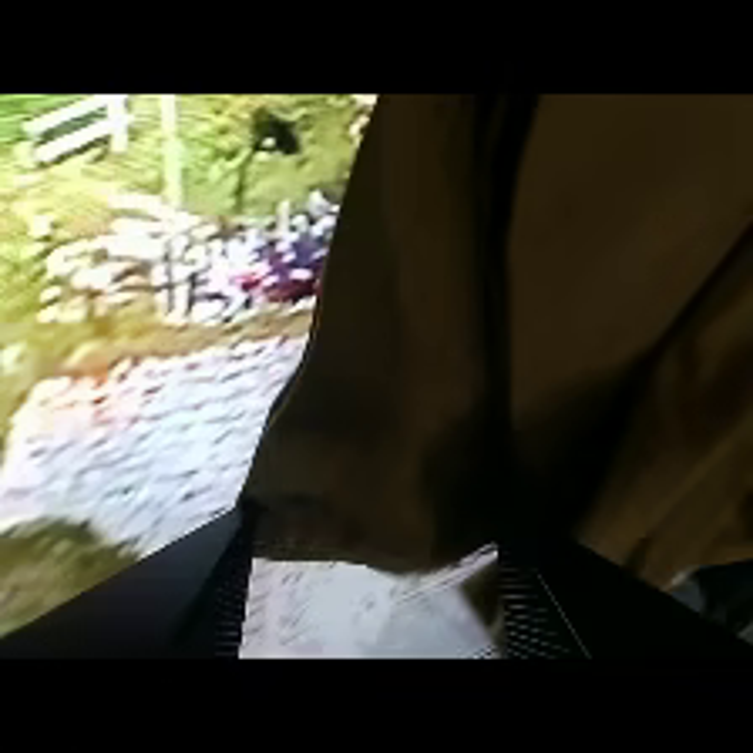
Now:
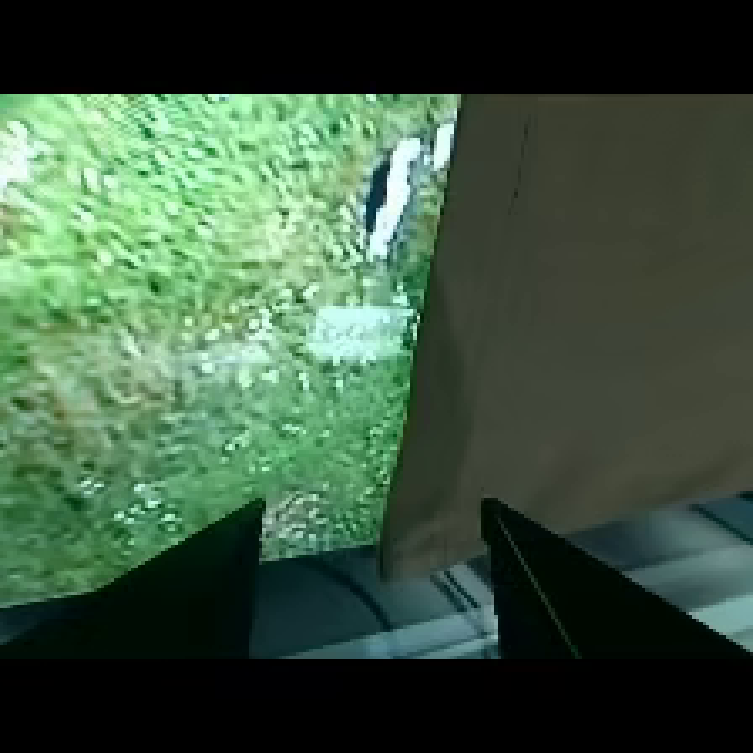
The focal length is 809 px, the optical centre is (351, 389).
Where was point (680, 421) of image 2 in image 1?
out of view
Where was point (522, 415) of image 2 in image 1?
out of view
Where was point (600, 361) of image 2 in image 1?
out of view
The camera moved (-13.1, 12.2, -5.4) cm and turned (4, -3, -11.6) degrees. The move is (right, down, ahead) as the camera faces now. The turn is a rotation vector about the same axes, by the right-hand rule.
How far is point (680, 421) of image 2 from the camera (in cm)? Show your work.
Same point in image 1: out of view, so can't triangulate
Estimated depth ≈ 27.5 cm
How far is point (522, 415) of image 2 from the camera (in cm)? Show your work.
Same point in image 1: out of view, so can't triangulate
Estimated depth ≈ 23.8 cm
